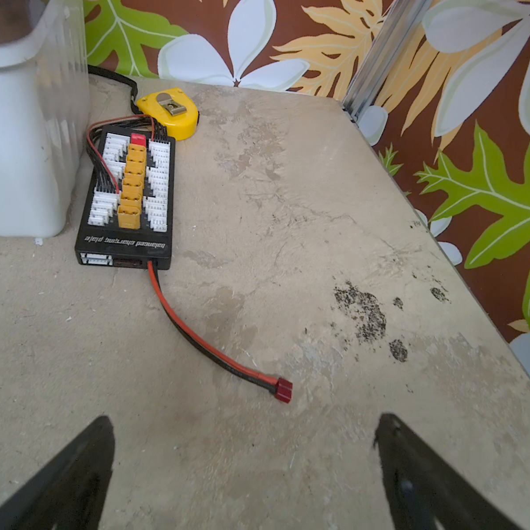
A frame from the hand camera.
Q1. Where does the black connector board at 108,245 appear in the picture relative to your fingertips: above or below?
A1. Above.

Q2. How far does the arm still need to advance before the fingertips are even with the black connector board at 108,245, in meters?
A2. About 0.141 meters.

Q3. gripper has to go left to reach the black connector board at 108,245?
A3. Yep.

